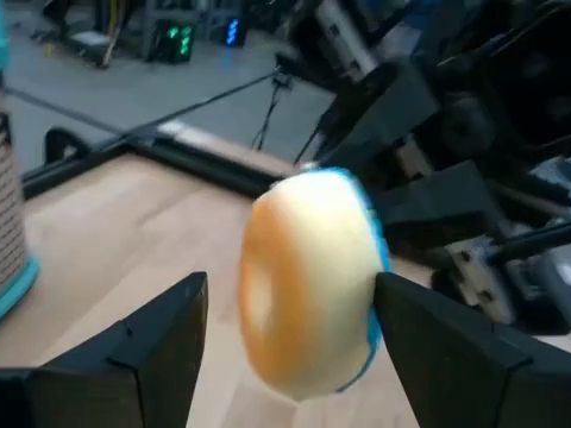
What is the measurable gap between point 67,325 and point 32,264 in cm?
6.1

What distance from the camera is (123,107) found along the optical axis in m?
3.006

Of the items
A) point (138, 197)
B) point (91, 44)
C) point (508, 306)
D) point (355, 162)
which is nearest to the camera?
point (355, 162)

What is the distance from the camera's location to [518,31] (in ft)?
0.486

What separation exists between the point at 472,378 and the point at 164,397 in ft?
0.181

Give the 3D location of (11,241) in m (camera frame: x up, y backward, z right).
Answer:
(-0.021, -0.268, -0.204)

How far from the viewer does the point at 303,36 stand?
0.199m

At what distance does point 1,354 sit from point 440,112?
319 millimetres

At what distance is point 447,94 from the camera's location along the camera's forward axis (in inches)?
6.44

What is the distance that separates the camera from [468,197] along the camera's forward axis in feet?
0.493

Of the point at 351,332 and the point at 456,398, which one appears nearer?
the point at 456,398

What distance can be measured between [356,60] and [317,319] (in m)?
0.128

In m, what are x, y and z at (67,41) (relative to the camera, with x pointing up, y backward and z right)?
(1.737, -3.687, -2.189)

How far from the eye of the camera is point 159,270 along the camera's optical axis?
0.380m

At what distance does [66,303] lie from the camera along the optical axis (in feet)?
1.023

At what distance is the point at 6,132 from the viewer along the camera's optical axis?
231 mm

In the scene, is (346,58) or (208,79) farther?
(208,79)

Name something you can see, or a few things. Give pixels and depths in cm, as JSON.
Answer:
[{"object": "donut", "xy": [313, 279], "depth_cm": 10.6}]
